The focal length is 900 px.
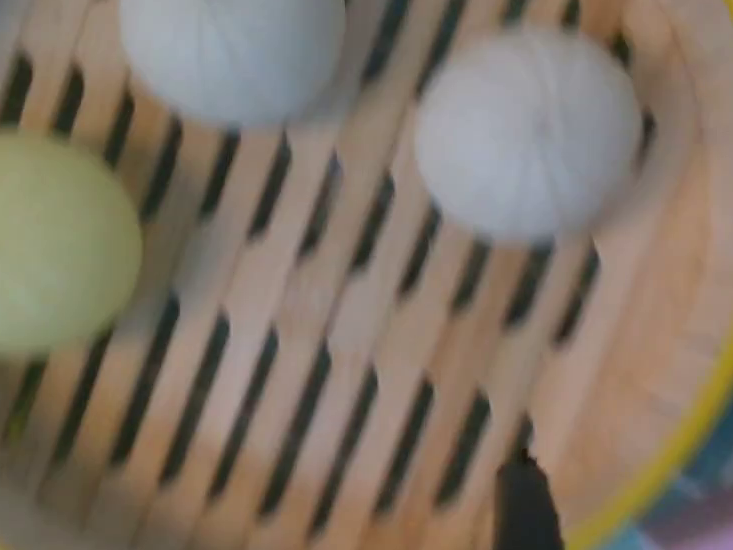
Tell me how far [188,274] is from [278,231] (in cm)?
2.6

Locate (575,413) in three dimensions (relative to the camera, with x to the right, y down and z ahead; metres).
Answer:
(0.054, 0.036, 0.231)

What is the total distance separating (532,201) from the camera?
0.202 metres

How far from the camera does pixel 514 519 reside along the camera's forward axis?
0.097 meters

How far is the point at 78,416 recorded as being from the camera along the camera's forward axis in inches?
9.45

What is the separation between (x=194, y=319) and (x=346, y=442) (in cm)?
5.1

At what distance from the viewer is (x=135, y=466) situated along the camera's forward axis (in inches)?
9.28

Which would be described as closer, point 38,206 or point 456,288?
point 38,206

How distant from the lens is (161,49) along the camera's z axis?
202 millimetres

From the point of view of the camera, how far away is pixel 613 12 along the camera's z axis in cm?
22.7

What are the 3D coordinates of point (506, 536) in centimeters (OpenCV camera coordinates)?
(1.5, 2.8, 9.5)

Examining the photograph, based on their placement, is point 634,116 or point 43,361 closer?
point 634,116

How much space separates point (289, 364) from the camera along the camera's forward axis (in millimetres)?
234

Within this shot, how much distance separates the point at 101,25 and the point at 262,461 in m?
0.119

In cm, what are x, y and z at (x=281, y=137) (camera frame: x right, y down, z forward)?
(-2.2, -3.5, 23.4)

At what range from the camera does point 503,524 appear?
0.097m

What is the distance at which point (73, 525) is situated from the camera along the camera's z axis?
0.772 ft

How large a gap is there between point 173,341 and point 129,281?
2.5cm

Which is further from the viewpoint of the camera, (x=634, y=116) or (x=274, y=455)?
(x=274, y=455)

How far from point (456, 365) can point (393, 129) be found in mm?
63

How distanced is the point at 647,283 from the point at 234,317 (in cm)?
10.6
